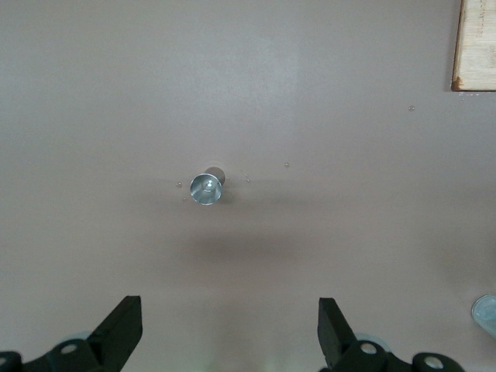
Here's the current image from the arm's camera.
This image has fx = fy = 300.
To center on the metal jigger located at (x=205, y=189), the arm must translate left.
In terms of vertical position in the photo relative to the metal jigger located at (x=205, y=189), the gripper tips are further down.
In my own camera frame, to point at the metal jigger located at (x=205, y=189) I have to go up.
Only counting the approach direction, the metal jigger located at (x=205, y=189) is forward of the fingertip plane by 11.7 inches.
